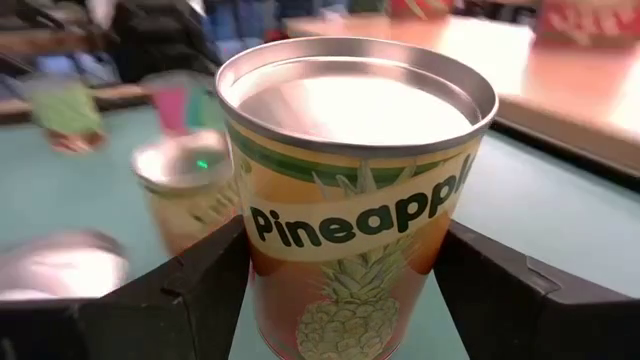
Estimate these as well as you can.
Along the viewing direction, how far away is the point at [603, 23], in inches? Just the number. 8.1
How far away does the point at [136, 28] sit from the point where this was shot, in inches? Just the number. 17.4
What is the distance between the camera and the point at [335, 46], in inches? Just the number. 4.2
